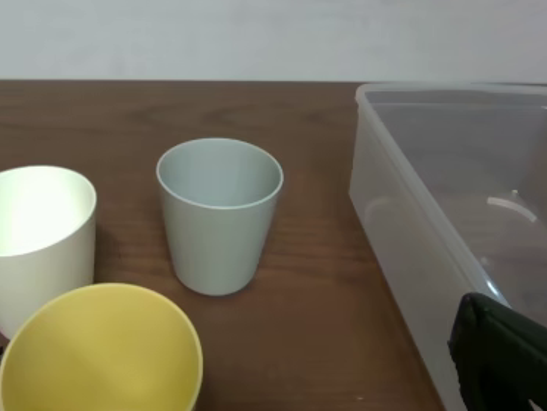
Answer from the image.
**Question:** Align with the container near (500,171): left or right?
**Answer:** right

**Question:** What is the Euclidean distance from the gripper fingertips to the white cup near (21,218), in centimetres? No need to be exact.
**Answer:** 23

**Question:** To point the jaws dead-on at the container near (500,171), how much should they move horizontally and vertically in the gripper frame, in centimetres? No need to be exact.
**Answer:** right: 25, down: 12

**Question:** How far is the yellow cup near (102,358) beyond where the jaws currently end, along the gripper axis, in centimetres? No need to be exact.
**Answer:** 9

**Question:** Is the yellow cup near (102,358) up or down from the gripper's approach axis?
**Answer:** down

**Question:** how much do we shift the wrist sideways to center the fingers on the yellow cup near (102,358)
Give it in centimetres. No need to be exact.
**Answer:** left: 5

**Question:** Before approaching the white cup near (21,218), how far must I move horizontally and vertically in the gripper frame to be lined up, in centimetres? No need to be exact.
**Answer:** left: 12, down: 9

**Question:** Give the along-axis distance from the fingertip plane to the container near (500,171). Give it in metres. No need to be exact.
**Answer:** 0.29

